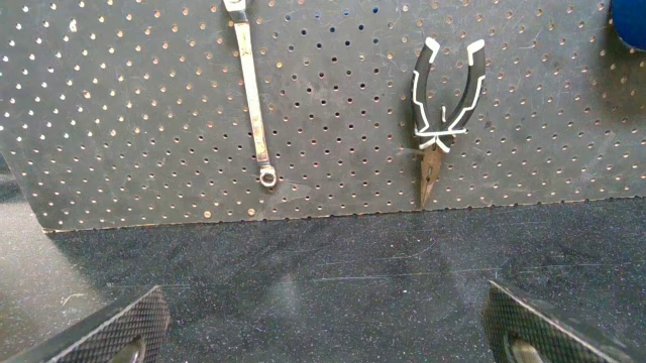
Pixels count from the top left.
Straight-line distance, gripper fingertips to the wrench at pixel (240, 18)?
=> ~27.3 cm
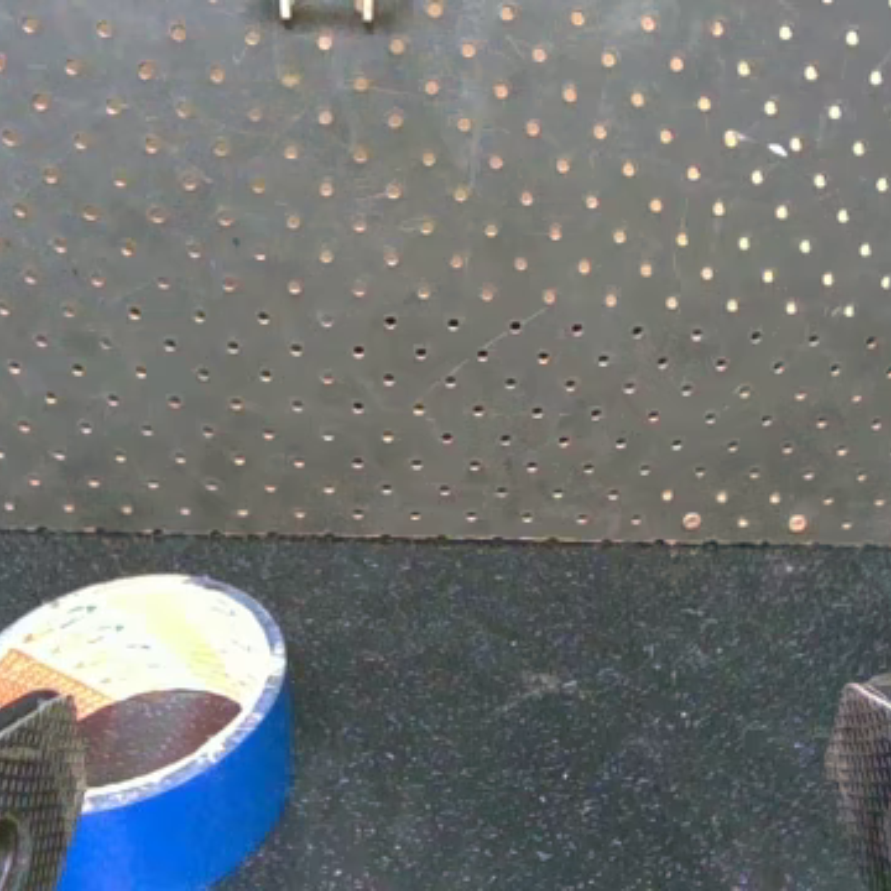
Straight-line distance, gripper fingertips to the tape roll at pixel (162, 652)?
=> ~21.3 cm
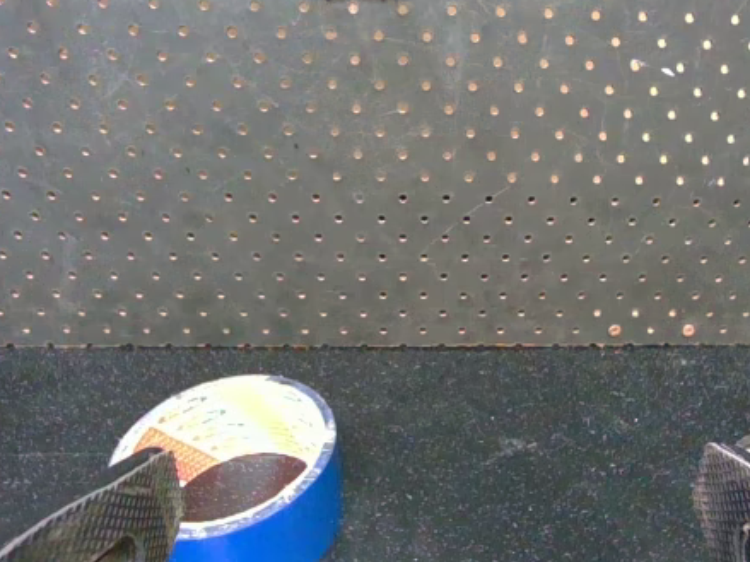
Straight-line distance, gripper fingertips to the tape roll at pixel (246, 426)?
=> ~21.2 cm
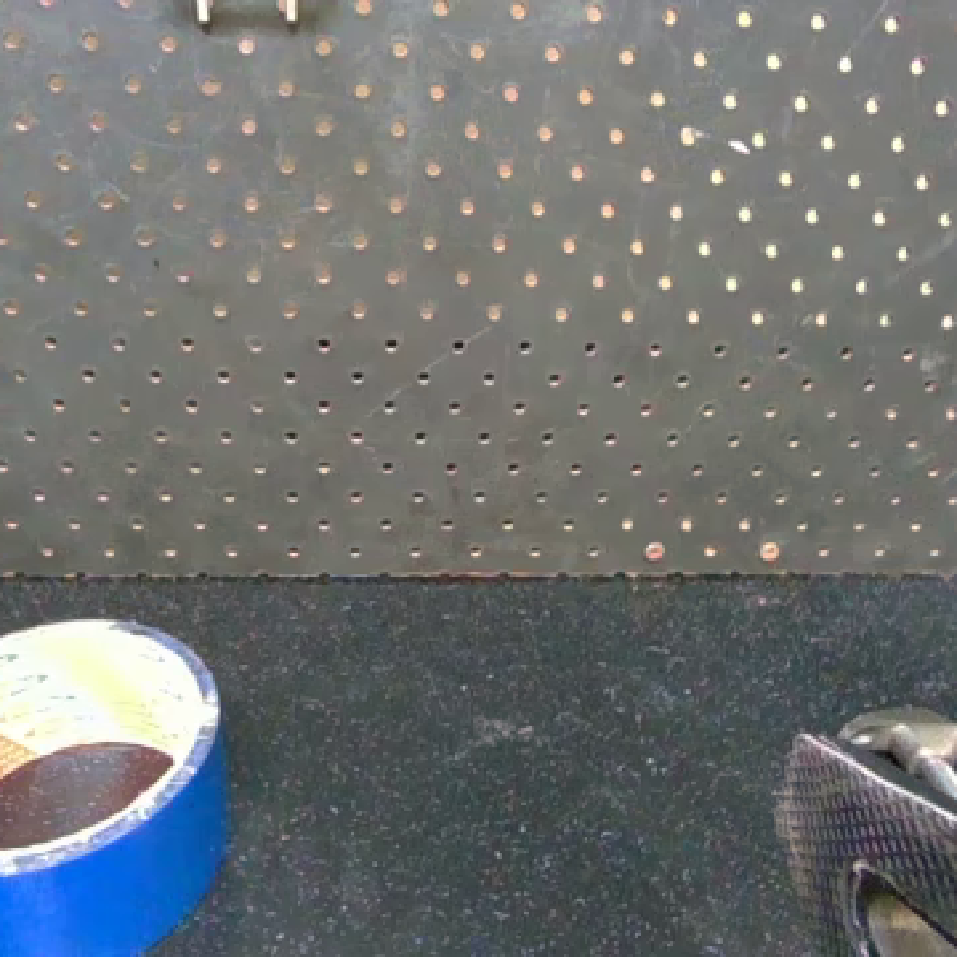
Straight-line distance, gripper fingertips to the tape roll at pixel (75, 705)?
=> ~21.2 cm
